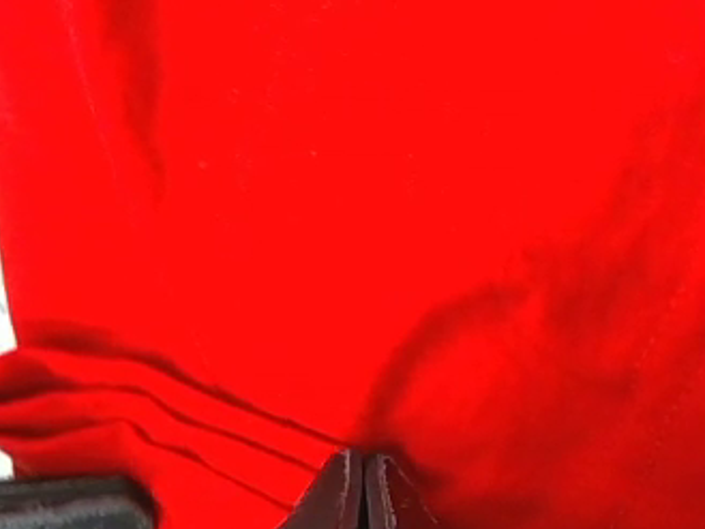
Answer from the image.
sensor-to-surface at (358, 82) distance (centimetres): 12
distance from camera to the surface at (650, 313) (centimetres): 10
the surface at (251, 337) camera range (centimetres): 15
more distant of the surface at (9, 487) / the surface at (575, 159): surface at (9, 487)
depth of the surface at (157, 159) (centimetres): 16
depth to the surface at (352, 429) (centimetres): 14
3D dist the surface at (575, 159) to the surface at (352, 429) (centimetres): 6
